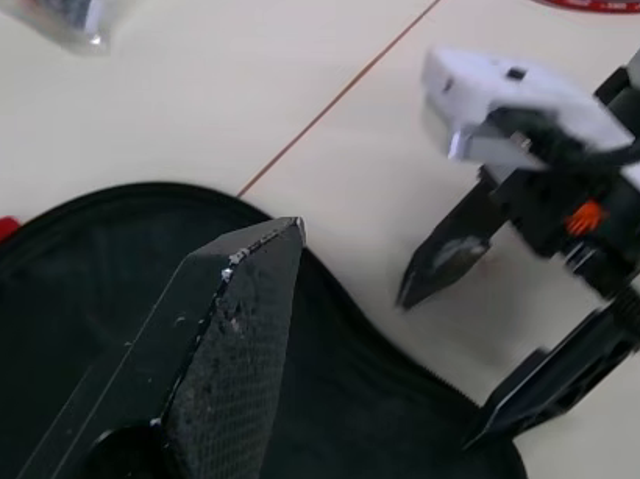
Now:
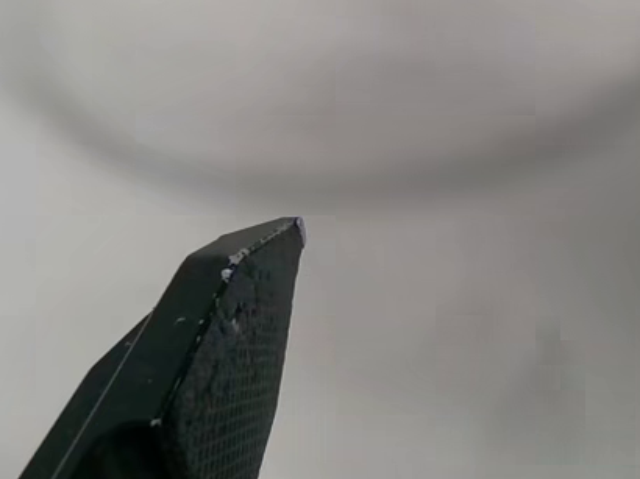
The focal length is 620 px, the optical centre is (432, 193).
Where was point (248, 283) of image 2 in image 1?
on the gripper
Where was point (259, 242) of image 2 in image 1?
on the gripper
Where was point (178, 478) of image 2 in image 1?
on the gripper
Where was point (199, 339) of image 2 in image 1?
on the gripper
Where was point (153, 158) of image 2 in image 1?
out of view
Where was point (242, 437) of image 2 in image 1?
on the gripper
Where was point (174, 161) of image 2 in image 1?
out of view
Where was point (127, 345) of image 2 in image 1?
on the gripper
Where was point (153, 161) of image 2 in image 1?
out of view
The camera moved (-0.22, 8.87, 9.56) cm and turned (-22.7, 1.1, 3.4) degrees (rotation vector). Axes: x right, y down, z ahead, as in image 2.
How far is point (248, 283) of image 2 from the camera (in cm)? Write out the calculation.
Same point in image 1: it moves with the camera, so can't triangulate
Depth by eye: about 7.6 cm
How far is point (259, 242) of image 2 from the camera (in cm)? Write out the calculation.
Same point in image 1: it moves with the camera, so can't triangulate
Depth by eye: about 8.2 cm
